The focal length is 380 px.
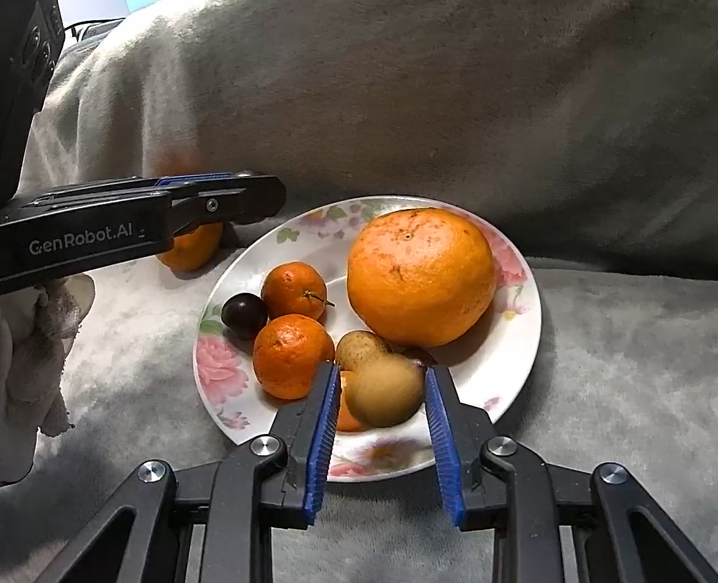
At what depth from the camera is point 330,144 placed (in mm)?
215

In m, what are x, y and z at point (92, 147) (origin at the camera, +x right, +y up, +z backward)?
(-0.238, 0.124, -0.254)

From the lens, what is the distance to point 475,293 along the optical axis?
156 mm

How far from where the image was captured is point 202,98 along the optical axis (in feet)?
0.655

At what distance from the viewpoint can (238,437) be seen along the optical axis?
145 mm

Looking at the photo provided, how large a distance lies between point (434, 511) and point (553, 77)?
8.02 inches

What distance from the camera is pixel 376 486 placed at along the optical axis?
0.488 feet

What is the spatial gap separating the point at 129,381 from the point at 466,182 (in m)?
0.252

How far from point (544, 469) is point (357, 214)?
202 mm

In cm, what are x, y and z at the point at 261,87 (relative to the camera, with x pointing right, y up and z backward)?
(-5.8, 11.7, -19.0)

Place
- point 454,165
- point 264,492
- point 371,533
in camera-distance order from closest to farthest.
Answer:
point 264,492, point 371,533, point 454,165

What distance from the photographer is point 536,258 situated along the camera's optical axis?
0.223 meters

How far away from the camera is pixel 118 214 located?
87 mm

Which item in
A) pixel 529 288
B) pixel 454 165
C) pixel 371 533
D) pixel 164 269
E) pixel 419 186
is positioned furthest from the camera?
pixel 164 269

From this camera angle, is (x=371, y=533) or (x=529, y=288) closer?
(x=371, y=533)

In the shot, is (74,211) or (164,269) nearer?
(74,211)

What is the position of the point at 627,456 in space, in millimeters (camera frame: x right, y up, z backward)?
(119, -76, -125)

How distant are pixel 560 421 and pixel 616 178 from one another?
5.13 inches

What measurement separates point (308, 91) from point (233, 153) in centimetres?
7.4

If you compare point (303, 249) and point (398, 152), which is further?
point (303, 249)

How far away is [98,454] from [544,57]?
1.093ft

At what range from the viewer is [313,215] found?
0.246 metres

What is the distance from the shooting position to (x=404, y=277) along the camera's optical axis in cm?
15.5
